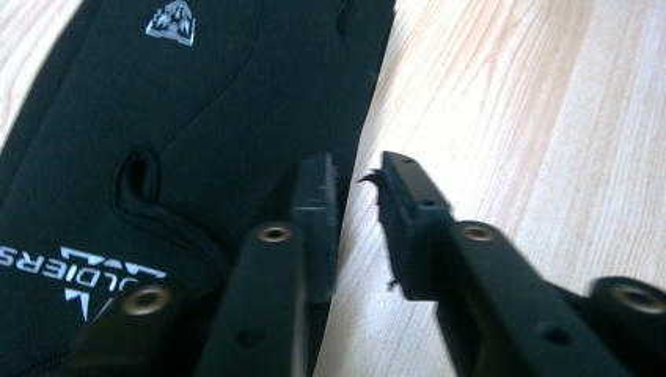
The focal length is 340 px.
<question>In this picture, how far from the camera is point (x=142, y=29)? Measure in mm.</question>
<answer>Its depth is about 112 millimeters.</answer>
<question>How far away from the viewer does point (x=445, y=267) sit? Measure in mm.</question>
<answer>Close to 77 millimeters.</answer>
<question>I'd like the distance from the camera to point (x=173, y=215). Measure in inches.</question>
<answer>I'd estimate 4.0 inches.</answer>
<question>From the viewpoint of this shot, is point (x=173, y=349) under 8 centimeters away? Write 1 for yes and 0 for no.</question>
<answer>1</answer>
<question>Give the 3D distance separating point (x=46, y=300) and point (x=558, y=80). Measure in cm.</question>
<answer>Roughly 21.2 centimeters.</answer>
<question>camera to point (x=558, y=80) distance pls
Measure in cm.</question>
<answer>15.9 centimeters, roughly.</answer>
